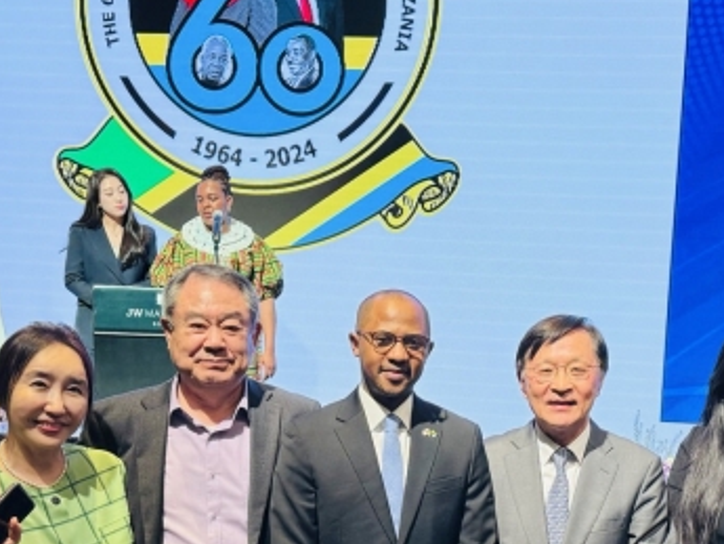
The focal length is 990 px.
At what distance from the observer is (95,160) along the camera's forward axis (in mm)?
4734

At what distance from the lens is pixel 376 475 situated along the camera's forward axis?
5.86 ft

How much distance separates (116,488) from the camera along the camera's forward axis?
1.78 meters

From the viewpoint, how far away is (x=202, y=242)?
14.3 feet

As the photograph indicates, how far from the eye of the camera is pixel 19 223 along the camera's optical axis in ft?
15.9

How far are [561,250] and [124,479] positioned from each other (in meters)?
2.92

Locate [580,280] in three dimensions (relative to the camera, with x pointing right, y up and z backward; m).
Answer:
(0.97, -0.04, -4.35)

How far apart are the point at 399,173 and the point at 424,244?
34cm

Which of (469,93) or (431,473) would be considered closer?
(431,473)

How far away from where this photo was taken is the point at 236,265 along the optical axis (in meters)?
4.30

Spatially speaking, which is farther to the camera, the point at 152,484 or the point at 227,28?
the point at 227,28

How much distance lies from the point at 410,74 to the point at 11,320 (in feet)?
7.34

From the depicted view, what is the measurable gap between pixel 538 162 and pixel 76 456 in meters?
3.01

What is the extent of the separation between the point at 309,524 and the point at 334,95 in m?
3.00

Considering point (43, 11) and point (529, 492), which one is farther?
point (43, 11)

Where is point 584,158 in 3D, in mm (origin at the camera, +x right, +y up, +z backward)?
(983, 499, -4345)

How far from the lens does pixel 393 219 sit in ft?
14.8

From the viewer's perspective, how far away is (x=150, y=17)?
183 inches

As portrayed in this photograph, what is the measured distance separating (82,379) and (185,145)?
305 cm

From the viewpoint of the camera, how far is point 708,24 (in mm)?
4244

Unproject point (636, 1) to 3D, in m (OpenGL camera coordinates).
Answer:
(1.19, 1.17, -4.28)
